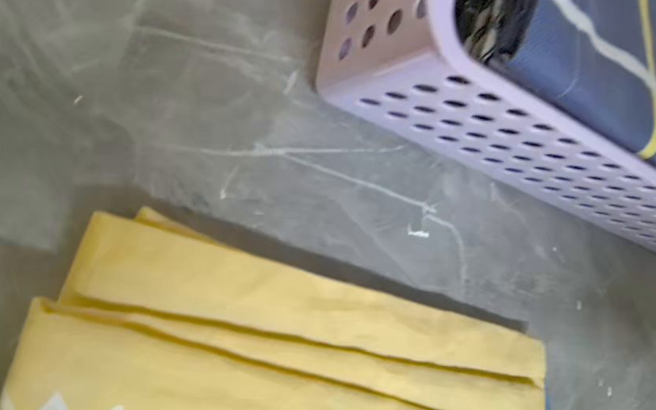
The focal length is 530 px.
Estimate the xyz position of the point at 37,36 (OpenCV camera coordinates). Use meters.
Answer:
(-0.094, -0.051, 0.160)

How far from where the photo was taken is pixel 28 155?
0.158 m

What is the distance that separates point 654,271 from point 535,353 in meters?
0.147

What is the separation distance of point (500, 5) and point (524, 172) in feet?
0.248

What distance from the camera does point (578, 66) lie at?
8.78 inches

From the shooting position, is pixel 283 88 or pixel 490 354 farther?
pixel 490 354

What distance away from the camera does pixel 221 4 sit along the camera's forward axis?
0.650 ft

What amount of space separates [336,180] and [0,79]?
131 mm

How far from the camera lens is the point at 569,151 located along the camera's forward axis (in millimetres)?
214

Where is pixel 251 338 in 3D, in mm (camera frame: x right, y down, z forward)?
(-27, 42, 188)

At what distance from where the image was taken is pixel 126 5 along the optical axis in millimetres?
177

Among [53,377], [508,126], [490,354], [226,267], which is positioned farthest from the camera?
[490,354]

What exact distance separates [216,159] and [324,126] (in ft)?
0.169

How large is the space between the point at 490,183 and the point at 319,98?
11.1 centimetres

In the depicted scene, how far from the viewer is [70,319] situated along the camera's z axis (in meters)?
0.146

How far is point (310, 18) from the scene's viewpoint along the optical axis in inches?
8.73

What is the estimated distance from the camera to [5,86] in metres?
0.155

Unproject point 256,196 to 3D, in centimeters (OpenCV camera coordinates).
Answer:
(-2.8, -0.4, 20.6)

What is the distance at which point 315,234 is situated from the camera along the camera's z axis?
8.72 inches

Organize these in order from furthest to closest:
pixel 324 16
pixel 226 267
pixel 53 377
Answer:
1. pixel 324 16
2. pixel 226 267
3. pixel 53 377

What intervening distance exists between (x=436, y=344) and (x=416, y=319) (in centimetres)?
1.6

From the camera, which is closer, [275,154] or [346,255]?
[275,154]
